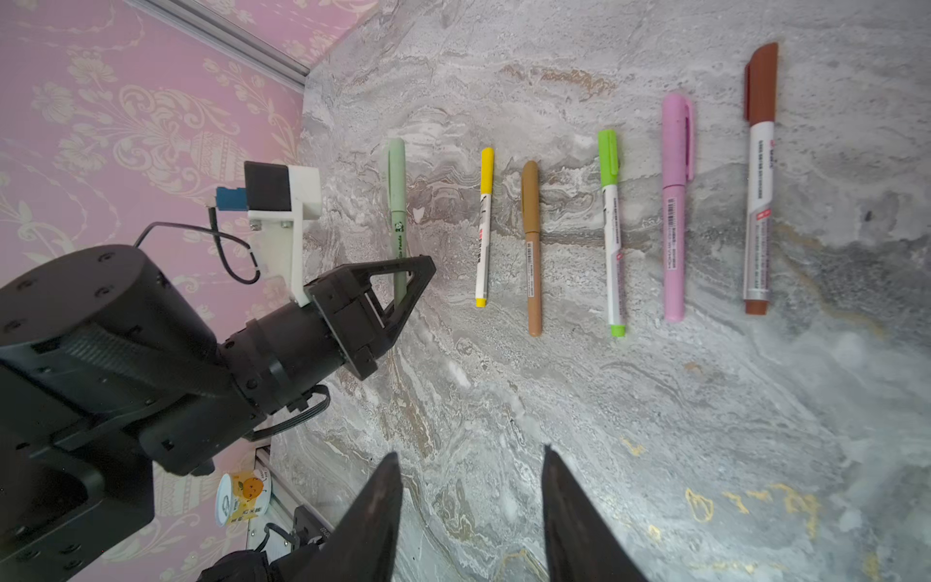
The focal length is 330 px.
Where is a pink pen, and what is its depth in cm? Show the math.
Location: (677, 105)
Opposite edges: (677, 321), (678, 94)
Size in pixels = sqrt((678 - 677)^2 + (321 - 94)^2) = 227 px
Real size: about 13.5 cm
Distance from the camera = focal length * real size / size in pixels = 330 * 13.5 / 227 = 19.6 cm
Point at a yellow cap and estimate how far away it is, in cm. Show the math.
Location: (486, 152)
Opposite edges: (486, 193), (488, 148)
Size in pixels = sqrt((488 - 486)^2 + (193 - 148)^2) = 45 px
Real size: about 4.1 cm
Distance from the camera = focal length * real size / size in pixels = 330 * 4.1 / 45 = 30.1 cm
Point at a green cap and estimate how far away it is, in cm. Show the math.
Location: (606, 136)
Opposite edges: (606, 130), (611, 184)
Size in pixels = sqrt((611 - 606)^2 + (184 - 130)^2) = 54 px
Real size: about 3.8 cm
Distance from the camera = focal length * real size / size in pixels = 330 * 3.8 / 54 = 23.2 cm
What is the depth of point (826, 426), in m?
0.162
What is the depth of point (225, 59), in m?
0.611
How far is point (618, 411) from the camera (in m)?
0.225
